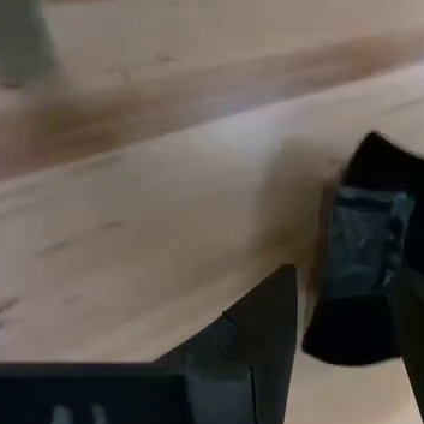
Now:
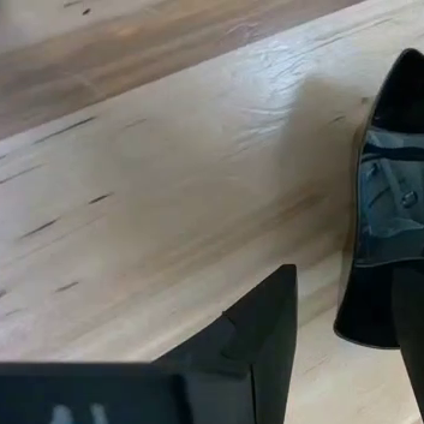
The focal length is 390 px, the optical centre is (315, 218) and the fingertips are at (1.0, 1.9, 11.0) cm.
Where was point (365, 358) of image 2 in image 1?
[330, 375]
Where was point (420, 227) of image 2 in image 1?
[372, 268]
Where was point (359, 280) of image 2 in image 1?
[324, 310]
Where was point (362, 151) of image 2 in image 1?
[333, 203]
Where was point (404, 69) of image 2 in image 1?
[366, 143]
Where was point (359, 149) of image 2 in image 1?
[330, 200]
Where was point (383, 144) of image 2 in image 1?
[346, 196]
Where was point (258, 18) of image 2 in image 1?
[251, 93]
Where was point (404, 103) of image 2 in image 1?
[364, 167]
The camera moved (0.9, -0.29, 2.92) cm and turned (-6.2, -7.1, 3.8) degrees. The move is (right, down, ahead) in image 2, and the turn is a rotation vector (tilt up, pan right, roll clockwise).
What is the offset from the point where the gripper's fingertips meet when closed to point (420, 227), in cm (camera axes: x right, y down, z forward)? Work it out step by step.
In image 1: (372, 268)
Lens distortion: small
With the camera's turn undone = (372, 268) rotated by (6.2, 7.1, -3.8) degrees = (424, 221)
Shift in y = 221 - 227 = -6 px, too small to triangulate
Estimated depth ~ 14.7 cm
Right of the camera = (x - centre x) * depth / focal length = (420 - 315) * 14.7 / 390 = 4.0 cm
Down from the camera = (y - centre y) * depth / focal length = (227 - 218) * 14.7 / 390 = 0.3 cm
From the fingertips = (right, down, depth) - fingertips = (4.0, 0.3, 14.7) - (1.0, 1.9, 11.0) = (3.0, -1.6, 3.7) cm
Would closing now pinch that exact spot? no
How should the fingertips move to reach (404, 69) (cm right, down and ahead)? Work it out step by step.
In image 1: (366, 143)
Lens distortion: small
With the camera's turn undone = (366, 143) rotated by (6.2, 7.1, -3.8) degrees = (412, 91)
Shift in y = 91 - 69 = 22 px
Pixels from centre = 91 - 218 = -127 px
Depth = (focal length * move down - pixels from centre * move ahead) / shift = (390 * (-0.29) - (-127) * 2.92) / 22 = (-113.1 - (-370.84)) / 22 = 257.74 / 22 = 11.7 cm
Right of the camera = (x - centre x) * depth / focal length = (404 - 315) * 11.7 / 390 = 2.7 cm
Down from the camera = (y - centre y) * depth / focal length = (69 - 218) * 11.7 / 390 = -4.5 cm
From the fingertips = (right, down, depth) - fingertips = (2.7, -4.5, 11.7) - (1.0, 1.9, 11.0) = (1.7, -6.4, 0.7) cm
Would closing now pinch that exact spot? no
